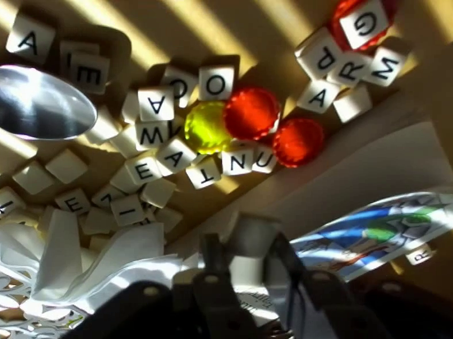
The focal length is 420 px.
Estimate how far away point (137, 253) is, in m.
0.283
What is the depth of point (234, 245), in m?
0.159
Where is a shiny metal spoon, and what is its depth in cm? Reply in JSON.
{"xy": [36, 106], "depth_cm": 21.8}
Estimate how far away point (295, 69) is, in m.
0.231
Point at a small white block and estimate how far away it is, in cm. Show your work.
Position in the image: (66, 167)
Endpoints: (56, 156), (77, 177)
Size in the image = √((77 − 56)² + (177 − 156)²) = 30 px
Actual size ≈ 1.9 cm
Depth = focal length × actual size / size in the image = 420 × 1.9 / 30 = 26.6 cm
